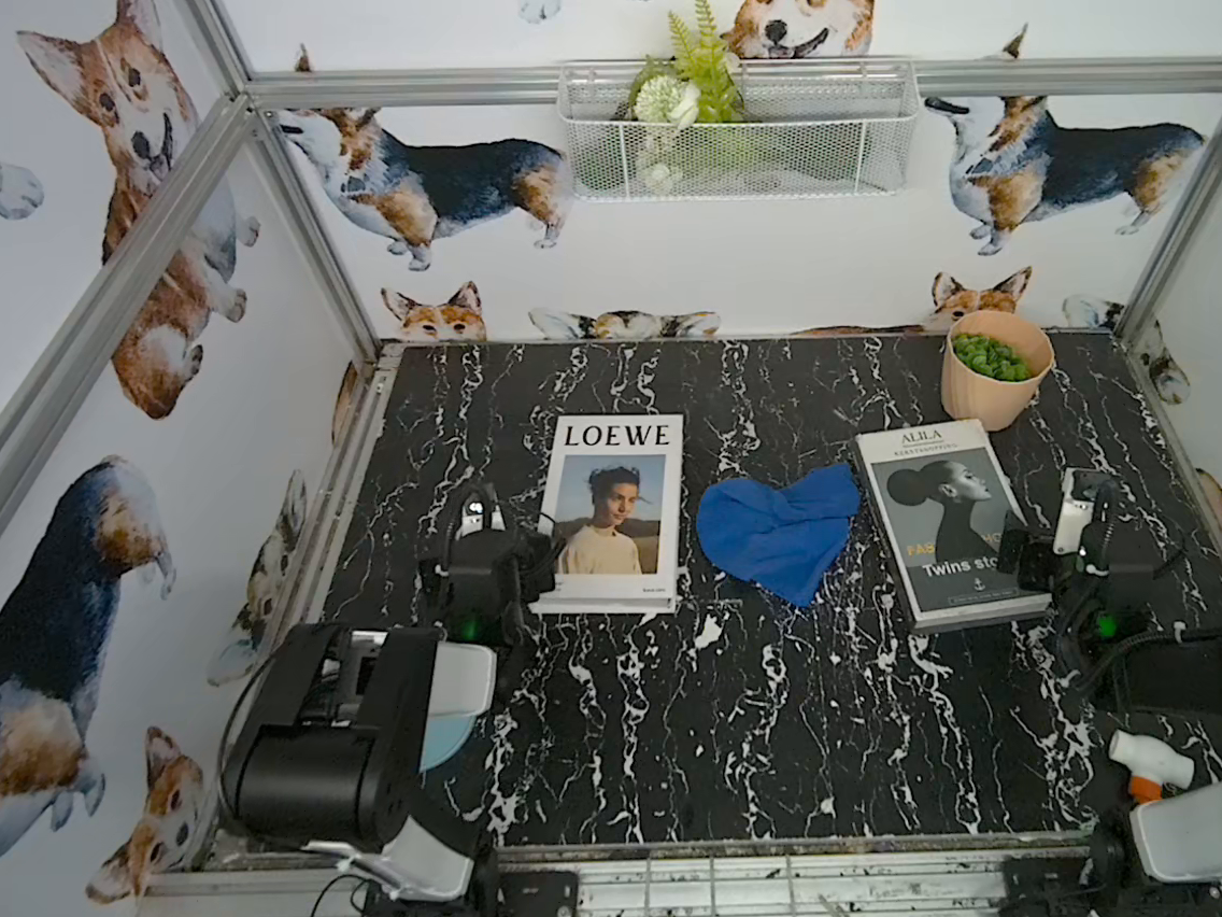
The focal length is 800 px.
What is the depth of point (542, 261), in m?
1.164
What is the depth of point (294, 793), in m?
0.449
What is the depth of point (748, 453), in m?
1.110
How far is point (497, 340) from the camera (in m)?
1.253
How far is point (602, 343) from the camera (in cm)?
125.4
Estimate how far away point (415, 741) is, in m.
0.496
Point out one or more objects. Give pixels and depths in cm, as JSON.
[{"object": "green succulent plant", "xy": [991, 356], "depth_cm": 106.2}, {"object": "green fern with white flowers", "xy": [697, 85], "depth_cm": 83.1}, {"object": "peach plant pot", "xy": [995, 364], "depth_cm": 105.7}, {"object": "white wire basket", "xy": [851, 125], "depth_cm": 85.6}]
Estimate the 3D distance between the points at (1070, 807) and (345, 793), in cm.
70.2
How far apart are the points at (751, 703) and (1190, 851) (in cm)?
42.6
